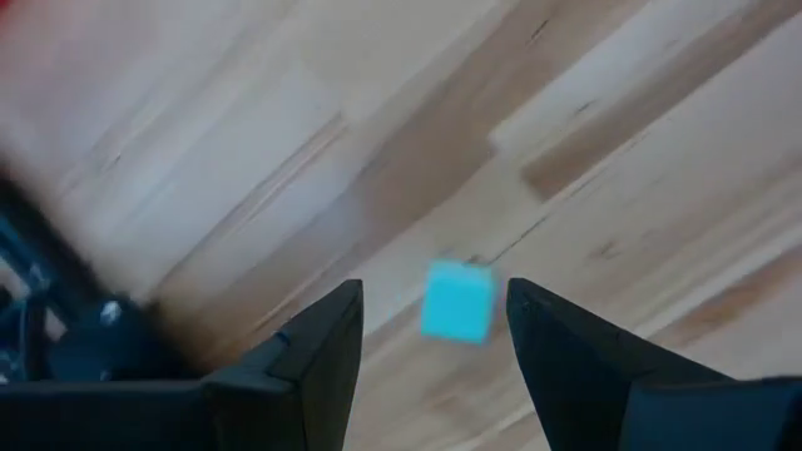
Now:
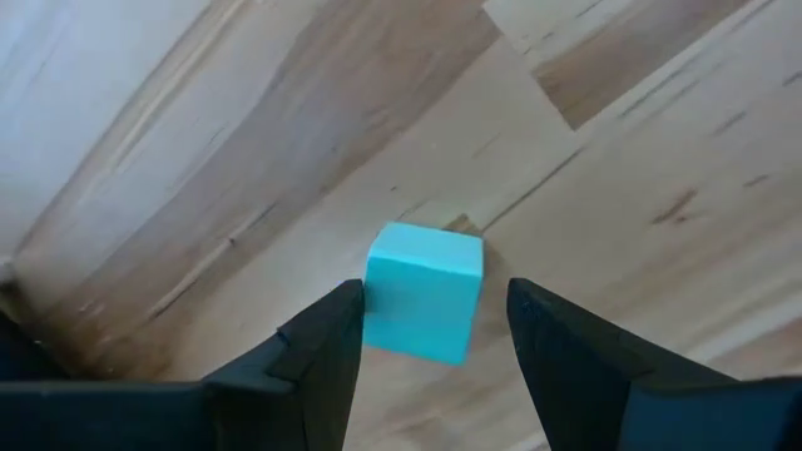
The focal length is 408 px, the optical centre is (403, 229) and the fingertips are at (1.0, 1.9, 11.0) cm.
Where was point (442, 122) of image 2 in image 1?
[465, 199]
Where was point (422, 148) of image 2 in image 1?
[452, 214]
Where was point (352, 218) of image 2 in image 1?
[407, 257]
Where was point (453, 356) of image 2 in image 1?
[479, 337]
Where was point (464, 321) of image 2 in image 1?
[485, 314]
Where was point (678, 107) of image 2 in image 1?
[600, 193]
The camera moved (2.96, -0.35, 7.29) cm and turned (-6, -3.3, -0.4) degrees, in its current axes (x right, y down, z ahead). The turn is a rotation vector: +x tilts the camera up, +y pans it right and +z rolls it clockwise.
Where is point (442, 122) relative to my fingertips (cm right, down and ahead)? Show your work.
Same point in image 1: (465, 199)
Lens distortion: small
Corrected for the turn = (465, 199) rotated by (6, 3.3, 0.4) degrees = (491, 156)
Disparity in x = 491 - 442 = 49 px
Pixels from centre = 491 - 403 = 88 px
Depth = (focal length * move right - pixels from centre * move ahead) / disparity = (408 * 2.96 - 88 * 7.29) / 49 = (1207.68 - 641.52) / 49 = 566.16 / 49 = 11.6 cm
Right of the camera = (x - centre x) * depth / focal length = (442 - 403) * 11.6 / 408 = 1.1 cm
Down from the camera = (y - centre y) * depth / focal length = (122 - 229) * 11.6 / 408 = -3.0 cm
From the fingertips = (right, down, depth) - fingertips = (1.1, -3.0, 11.6) - (1.0, 1.9, 11.0) = (0.1, -4.9, 0.6) cm
Between the fingers? no
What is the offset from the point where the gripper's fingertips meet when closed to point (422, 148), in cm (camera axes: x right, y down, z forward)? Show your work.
Same point in image 1: (452, 214)
Lens distortion: small
Corrected for the turn = (452, 214) rotated by (6, 3.3, 0.4) degrees = (477, 171)
Disparity in x = 477 - 422 = 55 px
Pixels from centre = 477 - 403 = 74 px
Depth = (focal length * move right - pixels from centre * move ahead) / disparity = (408 * 2.96 - 74 * 7.29) / 55 = (1207.68 - 539.46) / 55 = 668.22 / 55 = 12.1 cm
Right of the camera = (x - centre x) * depth / focal length = (422 - 403) * 12.1 / 408 = 0.6 cm
Down from the camera = (y - centre y) * depth / focal length = (148 - 229) * 12.1 / 408 = -2.4 cm
From the fingertips = (right, down, depth) - fingertips = (0.6, -2.4, 12.1) - (1.0, 1.9, 11.0) = (-0.4, -4.3, 1.1) cm
Between the fingers? no
